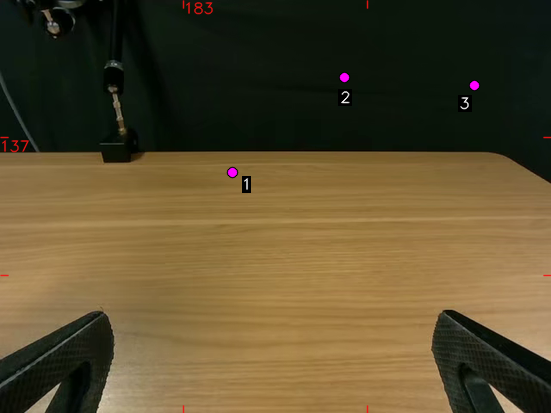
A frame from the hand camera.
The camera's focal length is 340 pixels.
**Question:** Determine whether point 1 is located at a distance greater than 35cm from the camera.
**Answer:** Yes

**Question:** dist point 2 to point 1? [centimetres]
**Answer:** In the real scene, point 2 and point 1 are separated by 30.6cm, point to point.

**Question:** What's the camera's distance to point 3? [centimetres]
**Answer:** The distance between the lens and point 3 is 65.0cm.

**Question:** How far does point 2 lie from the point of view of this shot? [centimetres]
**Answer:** Seen from the camera, point 2 lies at a depth of 64.7cm.

